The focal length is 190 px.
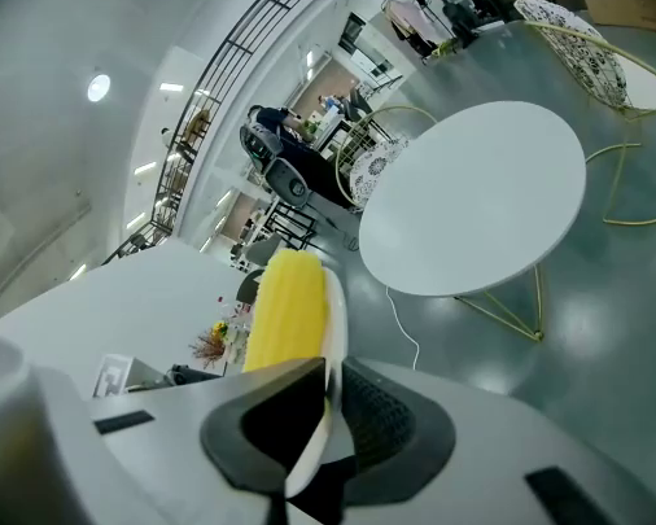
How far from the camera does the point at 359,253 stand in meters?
1.705

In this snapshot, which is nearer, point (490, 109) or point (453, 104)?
point (490, 109)

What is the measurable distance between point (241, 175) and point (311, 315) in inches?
213.30

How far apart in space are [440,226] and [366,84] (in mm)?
7378

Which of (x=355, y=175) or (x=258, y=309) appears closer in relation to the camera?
(x=258, y=309)

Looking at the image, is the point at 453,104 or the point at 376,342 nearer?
the point at 376,342

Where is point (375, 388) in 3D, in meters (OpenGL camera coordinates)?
(0.020, -0.054, -0.074)

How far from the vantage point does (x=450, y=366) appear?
0.691 m

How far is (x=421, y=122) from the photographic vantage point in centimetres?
205.3

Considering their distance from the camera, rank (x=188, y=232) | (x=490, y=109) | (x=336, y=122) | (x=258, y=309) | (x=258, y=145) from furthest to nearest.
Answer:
(x=188, y=232)
(x=336, y=122)
(x=258, y=145)
(x=490, y=109)
(x=258, y=309)

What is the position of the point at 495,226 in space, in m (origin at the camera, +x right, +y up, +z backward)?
(0.233, 0.052, -0.219)

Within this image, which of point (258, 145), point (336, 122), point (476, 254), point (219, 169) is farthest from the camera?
point (219, 169)

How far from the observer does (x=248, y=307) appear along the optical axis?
1084 millimetres

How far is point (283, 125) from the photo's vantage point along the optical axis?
56.18 inches

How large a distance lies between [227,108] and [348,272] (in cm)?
441.5

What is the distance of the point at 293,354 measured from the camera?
0.119 m

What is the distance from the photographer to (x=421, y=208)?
14.51 inches

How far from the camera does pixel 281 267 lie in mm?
132

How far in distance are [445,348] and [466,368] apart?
13.3 cm

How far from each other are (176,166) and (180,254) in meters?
2.770

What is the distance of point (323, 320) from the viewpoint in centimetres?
12.5

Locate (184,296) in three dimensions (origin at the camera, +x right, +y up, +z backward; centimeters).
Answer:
(-213.6, -49.0, -255.7)

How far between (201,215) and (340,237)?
15.358 feet
